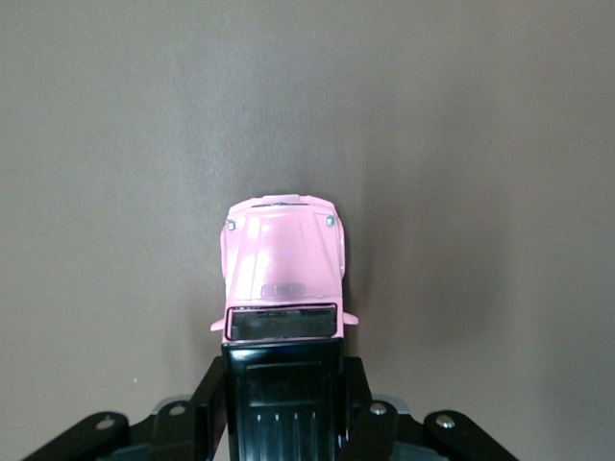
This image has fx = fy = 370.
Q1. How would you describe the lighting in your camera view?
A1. Somewhat dim, with soft shadows

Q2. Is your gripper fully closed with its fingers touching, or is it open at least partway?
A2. It's open at least partway, with the fingers apart on either side of the toy car.

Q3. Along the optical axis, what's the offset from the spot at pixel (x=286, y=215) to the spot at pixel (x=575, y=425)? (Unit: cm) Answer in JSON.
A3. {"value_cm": 3.7}

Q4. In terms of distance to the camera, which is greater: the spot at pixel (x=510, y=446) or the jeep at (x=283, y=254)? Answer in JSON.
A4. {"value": "spot at pixel (x=510, y=446)"}

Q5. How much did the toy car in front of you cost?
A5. I can't tell the toy car's price from this photo.

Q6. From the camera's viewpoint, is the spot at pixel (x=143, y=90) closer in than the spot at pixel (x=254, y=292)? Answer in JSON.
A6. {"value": false}

